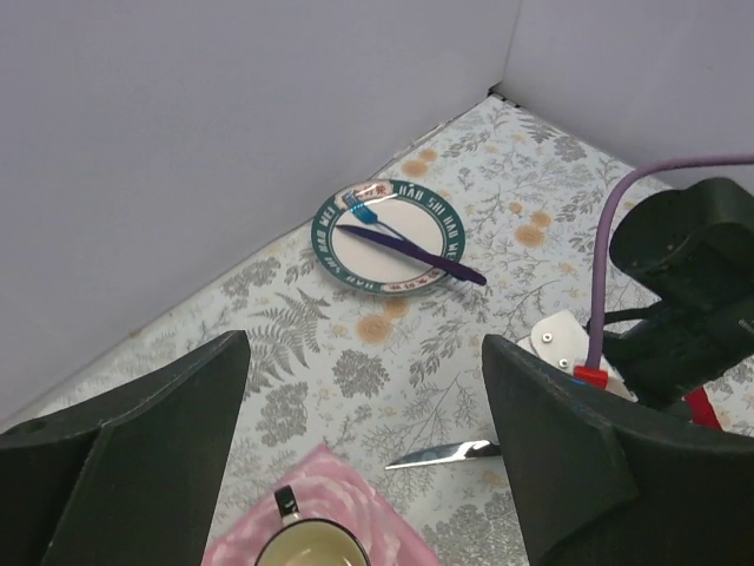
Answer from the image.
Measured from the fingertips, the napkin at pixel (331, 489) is 0.327 meters away.
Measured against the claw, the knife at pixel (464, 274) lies right.
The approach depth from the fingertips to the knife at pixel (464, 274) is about 0.281 meters.
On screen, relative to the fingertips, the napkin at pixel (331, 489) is lower.
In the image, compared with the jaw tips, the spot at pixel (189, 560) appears lower.
